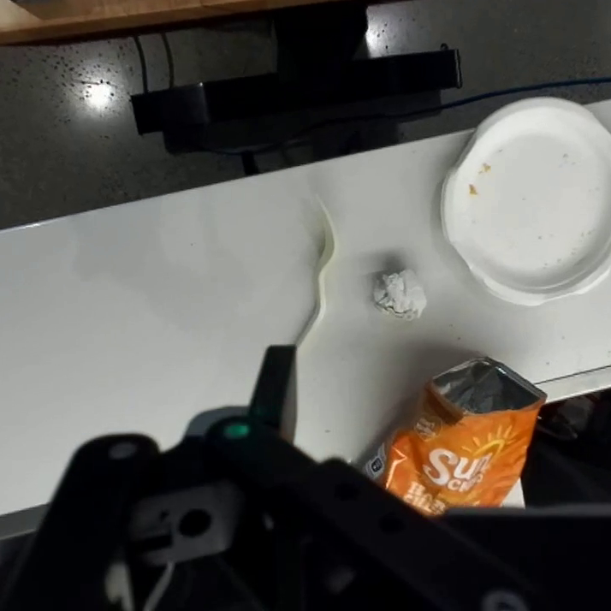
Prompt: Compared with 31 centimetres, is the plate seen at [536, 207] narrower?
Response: Yes

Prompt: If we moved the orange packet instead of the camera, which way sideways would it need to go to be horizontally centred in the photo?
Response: Left

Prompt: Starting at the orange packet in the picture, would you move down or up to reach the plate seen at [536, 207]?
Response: Up

